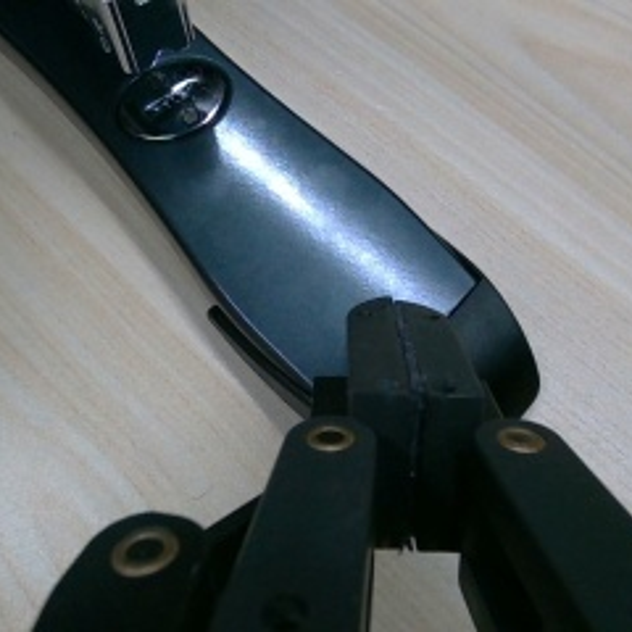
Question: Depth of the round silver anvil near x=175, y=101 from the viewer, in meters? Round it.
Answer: About 0.14m from the camera.

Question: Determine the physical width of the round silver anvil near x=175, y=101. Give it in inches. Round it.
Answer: The round silver anvil near x=175, y=101: about 1in.

